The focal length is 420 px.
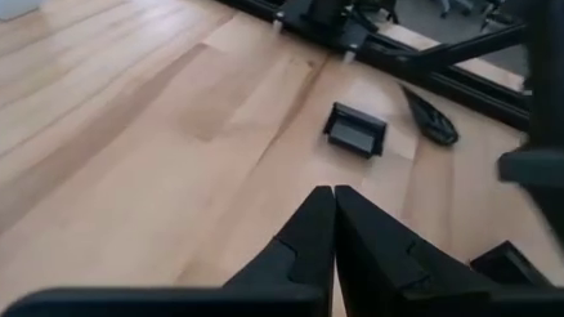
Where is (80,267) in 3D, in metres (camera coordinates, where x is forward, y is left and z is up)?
(0.267, 0.125, -0.067)

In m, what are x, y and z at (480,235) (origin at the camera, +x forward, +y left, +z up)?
(0.380, -0.183, -0.070)

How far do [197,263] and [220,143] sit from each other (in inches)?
4.86

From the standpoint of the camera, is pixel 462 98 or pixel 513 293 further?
pixel 462 98

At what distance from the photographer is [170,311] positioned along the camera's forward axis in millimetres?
35

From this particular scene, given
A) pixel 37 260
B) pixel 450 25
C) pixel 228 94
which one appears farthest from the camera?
pixel 450 25

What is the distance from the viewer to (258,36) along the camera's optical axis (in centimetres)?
54.4

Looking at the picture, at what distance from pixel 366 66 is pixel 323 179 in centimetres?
24.6

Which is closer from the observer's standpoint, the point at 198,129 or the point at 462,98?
the point at 198,129

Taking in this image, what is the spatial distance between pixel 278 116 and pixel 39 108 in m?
0.214

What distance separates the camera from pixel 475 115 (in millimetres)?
544

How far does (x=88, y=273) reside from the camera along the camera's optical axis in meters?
0.265

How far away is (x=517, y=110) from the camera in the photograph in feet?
1.794

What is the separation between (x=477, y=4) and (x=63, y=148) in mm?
4078

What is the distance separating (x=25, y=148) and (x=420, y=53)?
469mm

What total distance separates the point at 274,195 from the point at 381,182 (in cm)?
11.1

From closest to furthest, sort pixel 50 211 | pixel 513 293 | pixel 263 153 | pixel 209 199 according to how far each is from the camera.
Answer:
pixel 513 293 < pixel 50 211 < pixel 209 199 < pixel 263 153

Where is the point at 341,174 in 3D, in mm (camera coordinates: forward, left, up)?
(391, -56, -15)

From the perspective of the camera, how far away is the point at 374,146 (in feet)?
1.363

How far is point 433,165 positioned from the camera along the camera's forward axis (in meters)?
0.439

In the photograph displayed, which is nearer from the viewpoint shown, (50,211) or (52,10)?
(50,211)

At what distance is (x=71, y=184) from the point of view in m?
0.307

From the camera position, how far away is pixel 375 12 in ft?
2.207
